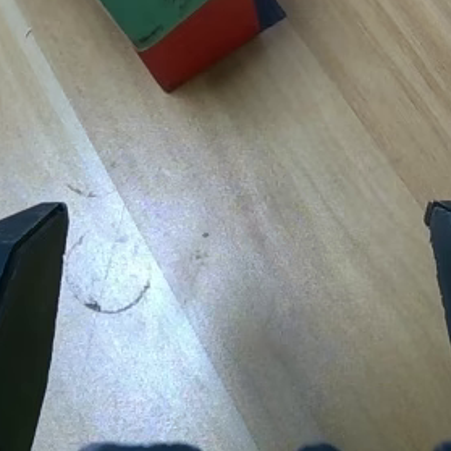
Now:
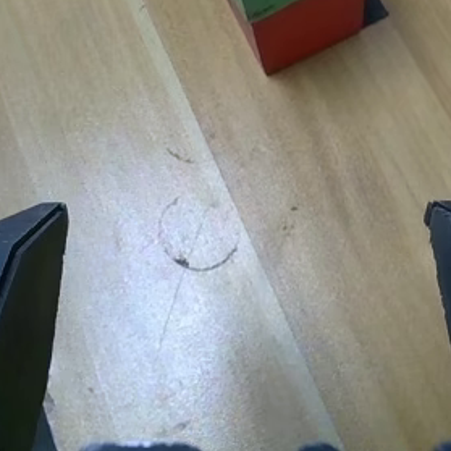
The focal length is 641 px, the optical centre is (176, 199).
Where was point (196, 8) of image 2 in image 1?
[84, 28]
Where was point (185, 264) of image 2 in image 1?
[96, 307]
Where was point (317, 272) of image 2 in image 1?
[236, 301]
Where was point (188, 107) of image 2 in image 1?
[85, 136]
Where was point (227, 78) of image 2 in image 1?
[123, 100]
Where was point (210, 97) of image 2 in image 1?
[108, 123]
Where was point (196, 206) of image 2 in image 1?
[102, 243]
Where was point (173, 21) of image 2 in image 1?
[62, 45]
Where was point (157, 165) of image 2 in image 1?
hidden
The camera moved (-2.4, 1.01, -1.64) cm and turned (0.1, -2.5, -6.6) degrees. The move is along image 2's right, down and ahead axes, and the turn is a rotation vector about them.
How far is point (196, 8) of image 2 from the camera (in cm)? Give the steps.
Match in image 1: (84, 28)
Lens distortion: small
With the camera's turn undone = (84, 28) rotated by (-0.1, 2.5, 6.6) degrees = (132, 22)
Shift in x = 132 - 196 = -64 px
Pixels from centre = 132 - 176 = -44 px
Depth = (focal length * move right - pixels from centre * move ahead) / shift = (641 * (-2.4) - (-44) * (-1.64)) / (-64) = (-1538.4 - 72.16) / (-64) = -1610.56 / (-64) = 25.2 cm
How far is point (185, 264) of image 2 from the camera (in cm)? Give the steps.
Match in image 1: (96, 307)
Lens distortion: small
With the camera's turn undone = (96, 307) rotated by (-0.1, 2.5, 6.6) degrees = (112, 299)
Shift in x = 112 - 185 = -73 px
Pixels from centre = 112 - 176 = -64 px
Depth = (focal length * move right - pixels from centre * move ahead) / shift = (641 * (-2.4) - (-64) * (-1.64)) / (-73) = (-1538.4 - 104.96) / (-73) = -1643.36 / (-73) = 22.5 cm
